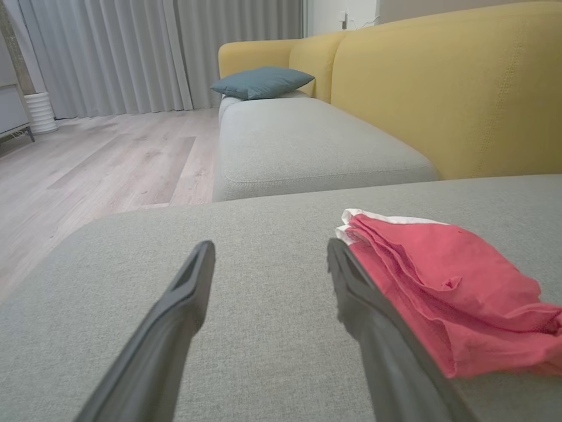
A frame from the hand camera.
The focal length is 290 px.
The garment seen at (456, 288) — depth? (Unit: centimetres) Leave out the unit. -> 18.1
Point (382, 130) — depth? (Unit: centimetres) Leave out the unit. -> 105.1
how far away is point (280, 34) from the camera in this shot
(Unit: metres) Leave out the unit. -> 3.355
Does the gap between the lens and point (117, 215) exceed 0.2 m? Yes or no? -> Yes
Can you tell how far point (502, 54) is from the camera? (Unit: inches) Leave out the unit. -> 23.2
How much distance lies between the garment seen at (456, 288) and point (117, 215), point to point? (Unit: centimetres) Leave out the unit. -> 48.8
